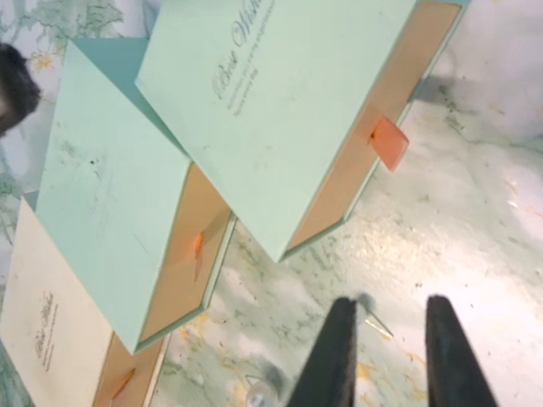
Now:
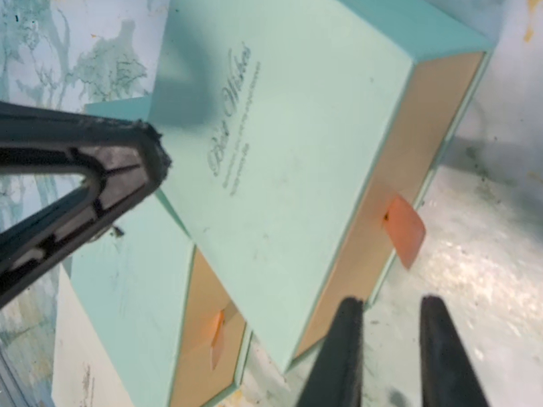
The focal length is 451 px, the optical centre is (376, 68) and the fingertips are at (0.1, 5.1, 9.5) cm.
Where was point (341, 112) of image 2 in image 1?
[350, 41]
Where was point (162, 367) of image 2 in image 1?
[143, 280]
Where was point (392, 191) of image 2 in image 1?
[380, 114]
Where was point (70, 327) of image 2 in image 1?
[30, 259]
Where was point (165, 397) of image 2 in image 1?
[144, 308]
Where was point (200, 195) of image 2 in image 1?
[201, 117]
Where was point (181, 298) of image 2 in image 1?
[171, 213]
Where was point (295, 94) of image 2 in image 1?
[306, 25]
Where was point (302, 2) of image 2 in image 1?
out of view
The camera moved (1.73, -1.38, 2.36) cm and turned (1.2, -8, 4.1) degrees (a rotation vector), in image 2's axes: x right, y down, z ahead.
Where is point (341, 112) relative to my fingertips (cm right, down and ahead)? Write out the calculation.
In image 1: (350, 41)
Lens distortion: small
With the camera's turn undone = (350, 41) rotated by (-1.2, 8, -4.1) degrees = (411, 50)
Shift in x = 411 - 341 = 70 px
Pixels from centre = 411 - 376 = 35 px
Depth = (focal length × move right - pixels from centre × move ahead) / shift = (451 × 1.73 - 35 × 2.36) / 70 = (780.23 - 82.6) / 70 = 697.63 / 70 = 10.0 cm
Right of the camera = (x - centre x) × depth / focal length = (341 - 376) × 10.0 / 451 = -0.8 cm
Down from the camera = (y - centre y) × depth / focal length = (112 - 68) × 10.0 / 451 = 1.0 cm
From the fingertips = (right, down, depth) - fingertips = (-0.8, 1.0, 10.0) - (0.1, 5.1, 9.5) = (-0.9, -4.1, 0.5) cm
If I closed now, would that point be between the fingertips? no
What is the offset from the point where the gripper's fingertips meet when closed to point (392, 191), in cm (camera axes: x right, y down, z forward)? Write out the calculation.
In image 1: (380, 114)
Lens distortion: small
With the camera's turn undone = (380, 114) rotated by (-1.2, 8, -4.1) degrees = (447, 121)
Shift in y = 121 - 191 = -70 px
Pixels from centre = 121 - 68 = 53 px
Depth = (focal length × move down - pixels from centre × move ahead) / shift = (451 × (-1.38) - 53 × 2.36) / (-70) = (-622.38 - 125.08) / (-70) = -747.46 / (-70) = 10.7 cm
Right of the camera ≈ 0.4 cm
Down from the camera ≈ 2.7 cm
From the fingertips = (right, down, depth) - fingertips = (0.4, 2.7, 10.7) - (0.1, 5.1, 9.5) = (0.3, -2.4, 1.2) cm
If I closed now, would that point be between the fingertips? no
